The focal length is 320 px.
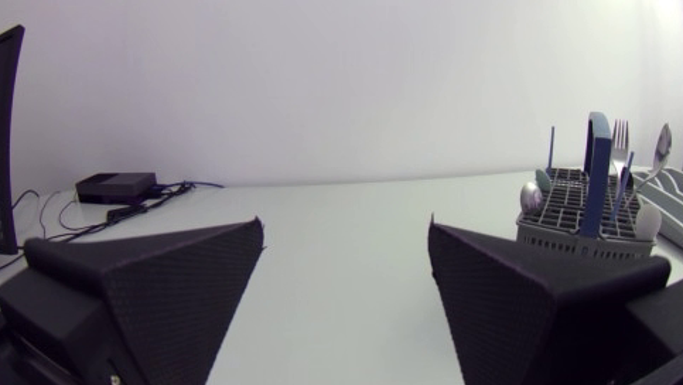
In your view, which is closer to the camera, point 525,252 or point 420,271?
point 525,252

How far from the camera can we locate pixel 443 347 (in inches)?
11.24

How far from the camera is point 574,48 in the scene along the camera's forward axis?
2.246 ft

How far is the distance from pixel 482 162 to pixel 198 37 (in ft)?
2.713

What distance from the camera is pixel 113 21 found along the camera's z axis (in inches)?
26.56

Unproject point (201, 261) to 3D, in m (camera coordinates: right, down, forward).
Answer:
(-0.034, 0.018, 0.072)

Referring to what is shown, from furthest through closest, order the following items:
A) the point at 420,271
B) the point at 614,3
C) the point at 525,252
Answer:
the point at 614,3 → the point at 420,271 → the point at 525,252

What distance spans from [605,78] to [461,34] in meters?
0.539

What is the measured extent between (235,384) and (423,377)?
17.2cm

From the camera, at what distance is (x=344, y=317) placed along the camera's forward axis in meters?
0.348

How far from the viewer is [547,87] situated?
28.71 inches

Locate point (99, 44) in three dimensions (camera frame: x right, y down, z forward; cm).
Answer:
(-75.7, -41.0, 69.6)

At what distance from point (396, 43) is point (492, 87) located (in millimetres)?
280

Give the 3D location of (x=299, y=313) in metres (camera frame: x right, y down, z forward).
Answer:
(-0.051, 0.143, 0.358)

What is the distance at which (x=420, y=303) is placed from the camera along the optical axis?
35.8cm

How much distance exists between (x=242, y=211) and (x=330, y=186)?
235 millimetres

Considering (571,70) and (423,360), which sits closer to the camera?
(423,360)

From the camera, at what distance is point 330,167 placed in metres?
0.811

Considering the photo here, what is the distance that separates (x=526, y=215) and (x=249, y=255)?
273 mm

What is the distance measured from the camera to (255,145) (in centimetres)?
79.5

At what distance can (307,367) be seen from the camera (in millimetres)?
277

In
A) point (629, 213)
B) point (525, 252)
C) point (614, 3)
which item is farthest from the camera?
point (614, 3)
